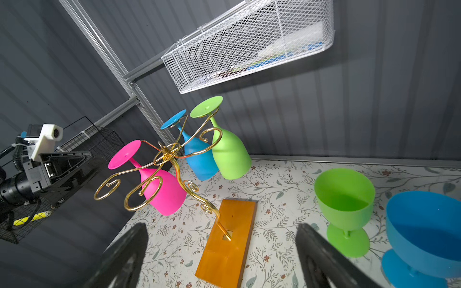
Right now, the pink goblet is 0.320 metres from the gripper tips.
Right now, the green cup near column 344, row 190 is 0.325 metres from the gripper tips.
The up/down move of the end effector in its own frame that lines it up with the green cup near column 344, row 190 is 0.133 metres down.
